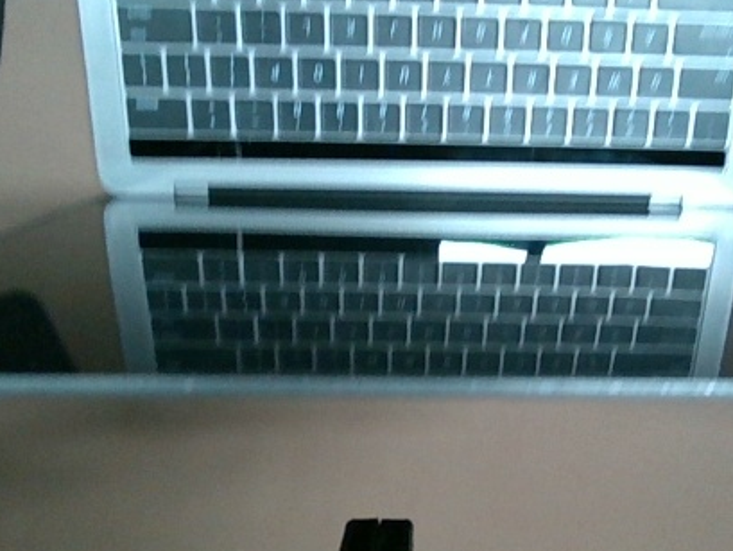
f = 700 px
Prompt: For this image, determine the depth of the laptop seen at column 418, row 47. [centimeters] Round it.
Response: 31 centimeters

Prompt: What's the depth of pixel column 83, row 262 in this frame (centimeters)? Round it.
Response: 28 centimeters

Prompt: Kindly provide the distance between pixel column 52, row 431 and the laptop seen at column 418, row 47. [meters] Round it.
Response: 0.27 meters

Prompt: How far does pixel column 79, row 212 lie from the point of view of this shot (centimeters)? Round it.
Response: 33 centimeters

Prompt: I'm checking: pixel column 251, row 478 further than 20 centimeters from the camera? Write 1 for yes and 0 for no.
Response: 1

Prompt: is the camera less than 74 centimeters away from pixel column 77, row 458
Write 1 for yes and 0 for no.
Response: 1

